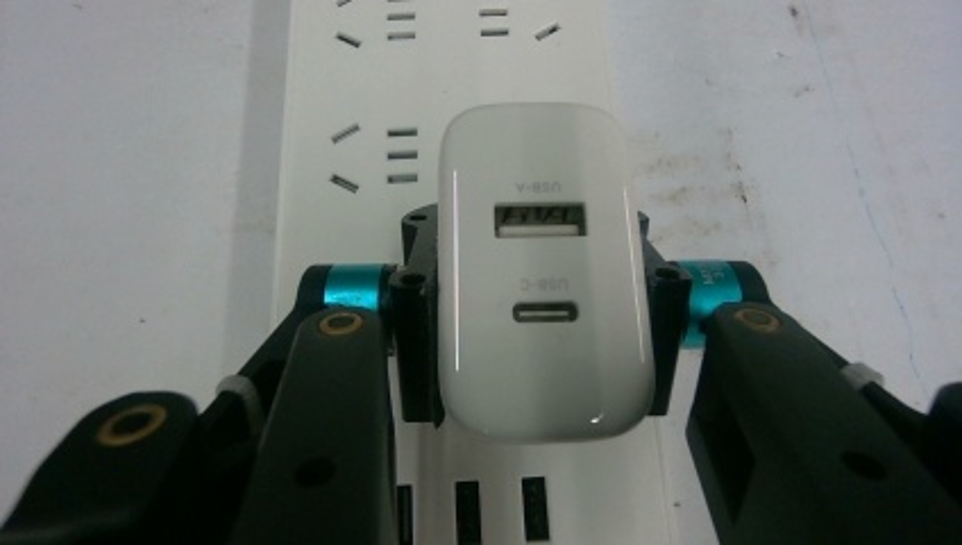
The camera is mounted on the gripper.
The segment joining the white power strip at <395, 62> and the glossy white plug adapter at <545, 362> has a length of 95 millimetres.
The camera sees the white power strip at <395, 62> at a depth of 130 millimetres.
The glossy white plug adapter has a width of 32 millimetres.
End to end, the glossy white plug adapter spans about 55 millimetres.
